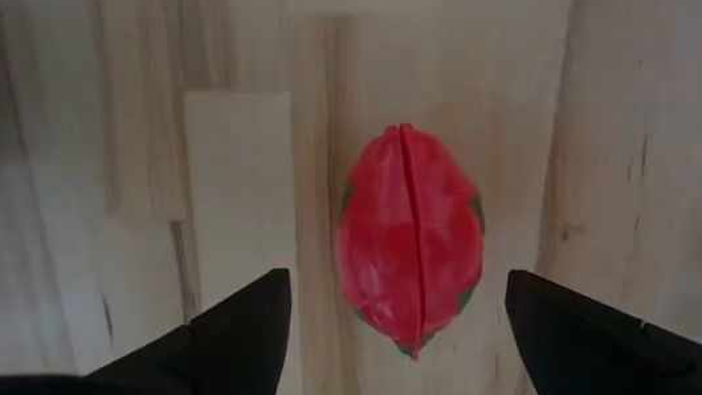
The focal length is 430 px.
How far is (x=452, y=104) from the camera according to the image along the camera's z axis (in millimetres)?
150

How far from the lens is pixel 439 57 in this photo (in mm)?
147

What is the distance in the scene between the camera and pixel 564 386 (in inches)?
3.14

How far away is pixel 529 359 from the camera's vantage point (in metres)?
0.093

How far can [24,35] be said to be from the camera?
0.166 metres

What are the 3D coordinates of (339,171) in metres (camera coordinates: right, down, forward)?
(-0.004, -0.010, 0.162)

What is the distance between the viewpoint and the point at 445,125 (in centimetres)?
15.2

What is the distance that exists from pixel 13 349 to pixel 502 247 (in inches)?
9.20

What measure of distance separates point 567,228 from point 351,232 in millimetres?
86

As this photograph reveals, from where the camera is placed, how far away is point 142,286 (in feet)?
0.617

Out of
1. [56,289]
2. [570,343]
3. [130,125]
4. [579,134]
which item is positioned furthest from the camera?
[56,289]

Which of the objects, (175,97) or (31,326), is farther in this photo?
(31,326)

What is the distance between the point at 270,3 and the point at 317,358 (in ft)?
0.465

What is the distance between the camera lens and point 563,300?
0.083m

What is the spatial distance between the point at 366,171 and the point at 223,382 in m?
0.073

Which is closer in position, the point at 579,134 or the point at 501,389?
the point at 579,134

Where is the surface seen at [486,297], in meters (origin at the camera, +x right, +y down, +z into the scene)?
(0.054, 0.040, 0.166)

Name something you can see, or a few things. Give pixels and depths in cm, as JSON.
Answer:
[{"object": "red toy fruit", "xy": [409, 237], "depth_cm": 11.4}]
